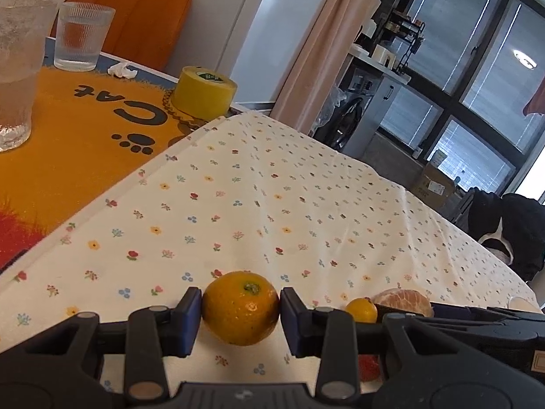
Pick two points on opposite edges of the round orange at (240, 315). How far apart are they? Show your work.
Real size ≈ 3.5 cm
Endpoints: (240, 270), (240, 346)
Size in pixels = 346 - 270 = 76 px
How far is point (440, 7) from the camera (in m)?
2.008
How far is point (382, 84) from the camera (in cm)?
194.1
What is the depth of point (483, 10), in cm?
175.8
